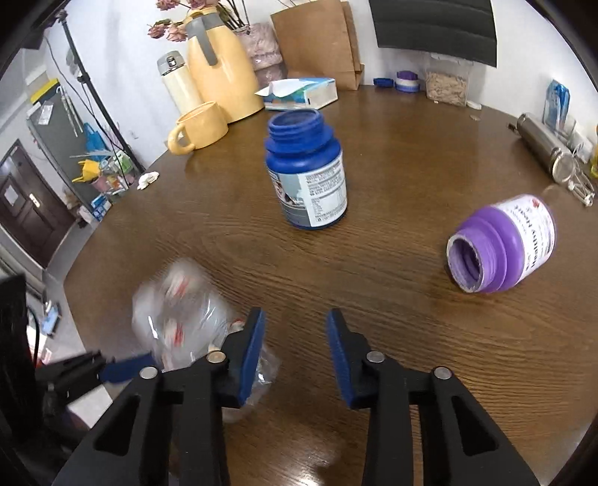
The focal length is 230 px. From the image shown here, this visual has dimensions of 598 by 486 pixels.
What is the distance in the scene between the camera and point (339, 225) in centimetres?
20.7

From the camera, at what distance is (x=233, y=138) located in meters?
0.395

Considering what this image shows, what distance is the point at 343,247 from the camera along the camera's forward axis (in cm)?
19.2

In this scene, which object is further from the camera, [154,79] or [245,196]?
[154,79]

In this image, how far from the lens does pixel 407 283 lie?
0.159 m

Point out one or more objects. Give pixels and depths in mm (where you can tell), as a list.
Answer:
- purple bottle [501,243]
- yellow mug [198,127]: 374 mm
- open blue bottle [307,172]: 158 mm
- steel flask [542,153]

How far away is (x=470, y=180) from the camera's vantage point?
7.98 inches

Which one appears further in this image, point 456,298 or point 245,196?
point 245,196

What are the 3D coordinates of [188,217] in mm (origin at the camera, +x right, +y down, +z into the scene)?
(-140, -48, 275)

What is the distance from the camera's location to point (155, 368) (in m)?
0.064

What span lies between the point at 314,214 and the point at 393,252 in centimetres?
7.3

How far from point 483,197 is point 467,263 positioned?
0.121m

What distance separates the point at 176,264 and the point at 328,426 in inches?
8.38

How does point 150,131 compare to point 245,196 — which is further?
point 150,131

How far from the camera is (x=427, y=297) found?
149 millimetres

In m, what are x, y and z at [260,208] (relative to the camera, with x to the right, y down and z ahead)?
(-0.038, -0.050, 0.246)

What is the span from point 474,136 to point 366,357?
15.58 inches

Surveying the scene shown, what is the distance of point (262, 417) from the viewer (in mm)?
127
